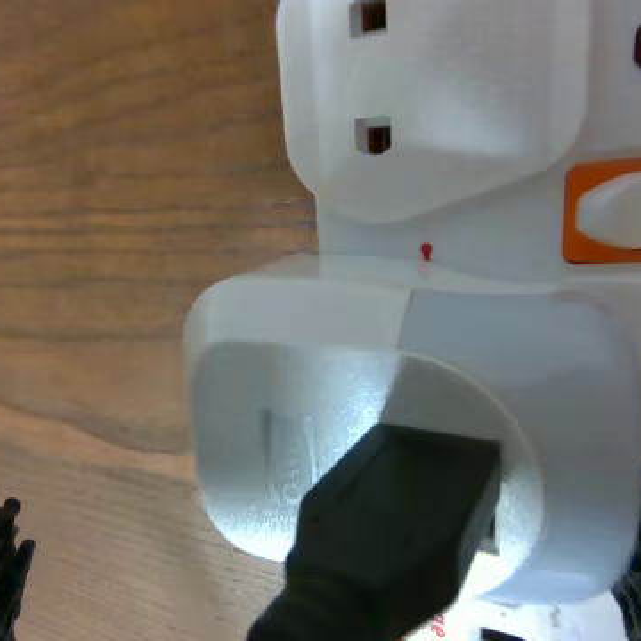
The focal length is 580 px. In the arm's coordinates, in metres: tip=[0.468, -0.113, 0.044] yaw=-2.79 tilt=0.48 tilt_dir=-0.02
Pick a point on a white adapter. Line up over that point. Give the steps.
White adapter: at (517, 127)
Spot straight below the gripper: (283, 529)
Offset right in the image ≈ 0.028 m
Offset up in the image ≈ 0.063 m
Image right, in the arm's axes = (cos(yaw), sin(yaw)) = (cos(-2.79), sin(-2.79)) = (-0.939, -0.344)
Image up, in the arm's axes = (-sin(yaw), cos(yaw)) = (0.344, -0.939)
Move = offset right * image right + offset up * image up = 0.028 * (-0.939, -0.344) + 0.063 * (0.344, -0.939) = (-0.005, -0.069) m
Goal = tip + move = (0.468, -0.113) + (-0.005, -0.069) = (0.463, -0.182) m
Length of the move = sqrt((-0.005)^2 + (-0.069)^2) = 0.069 m
Lined up to begin with (within 0.02 m)? 0.069 >= 0.02, so no
